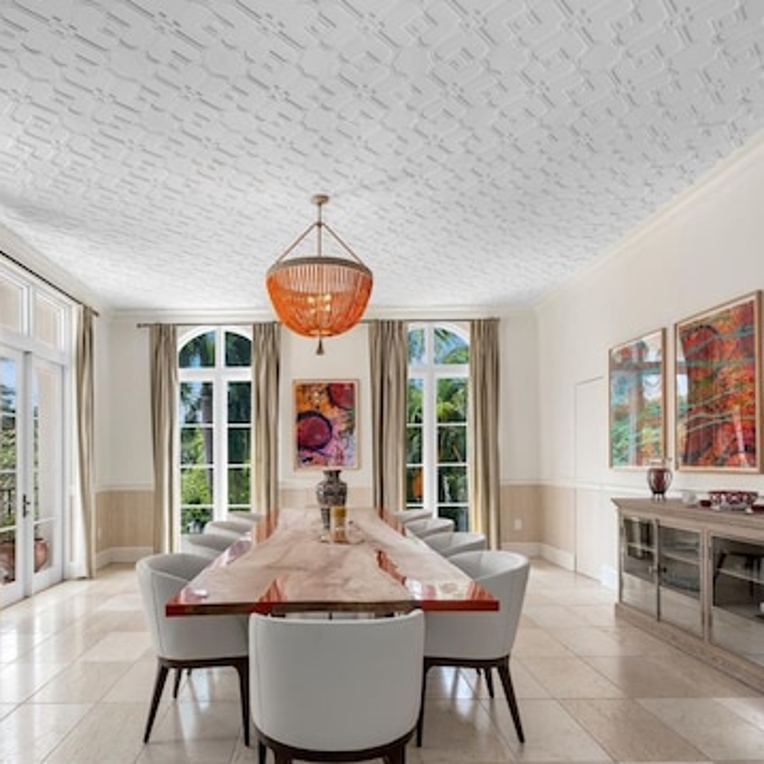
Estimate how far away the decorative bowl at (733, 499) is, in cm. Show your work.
Edges: (708, 498), (756, 500)
Actual size ~ 28.6 cm
Size in the image = sqrt((756 - 708)**2 + (500 - 498)**2) = 48 px
Focal length ~ 600 px
Depth = focal length * actual size / size in the image = 600 * 28.6 / 48 = 357.5 cm
